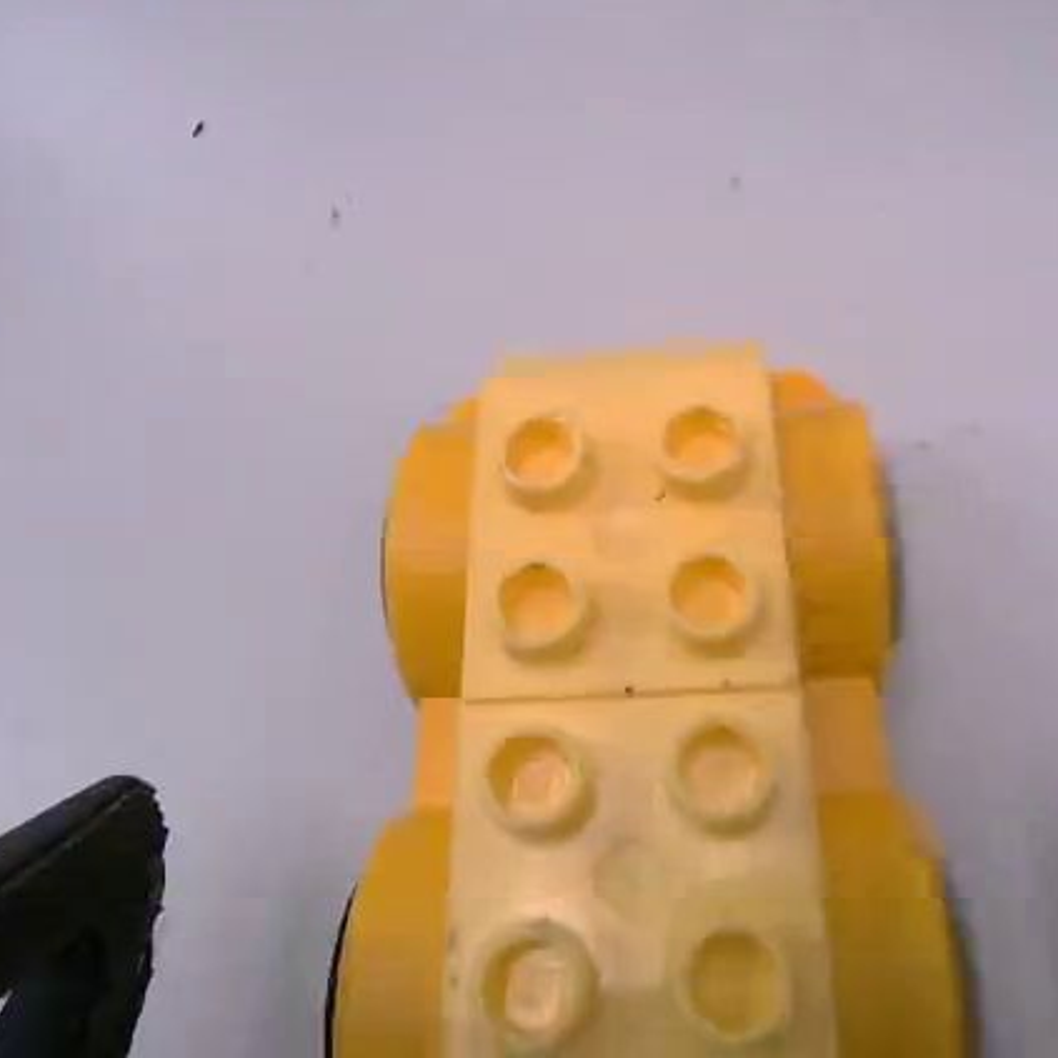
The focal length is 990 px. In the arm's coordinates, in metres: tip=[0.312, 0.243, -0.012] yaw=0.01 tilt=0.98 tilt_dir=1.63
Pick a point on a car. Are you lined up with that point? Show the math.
Car: pixel (639, 686)
Spot straight below the gripper: (635, 829)
Offset right in the image ≈ 0.001 m
Offset up in the image ≈ 0.011 m
Image right, in the arm's axes = (cos(yaw), sin(yaw)) = (cos(0.01), sin(0.01)) = (1.000, 0.010)
Image up, in the arm's axes = (-sin(yaw), cos(yaw)) = (-0.010, 1.000)
Move = offset right · image right + offset up · image up = 0.001 · (1.000, 0.010) + 0.011 · (-0.010, 1.000) = (0.001, 0.011) m
New position = tip + move = (0.312, 0.243) + (0.001, 0.011) = (0.313, 0.254) m
Length of the move = √(0.001² + 0.011²) = 0.011 m
Lined up (within 0.02 m)? 0.011 < 0.02, so yes
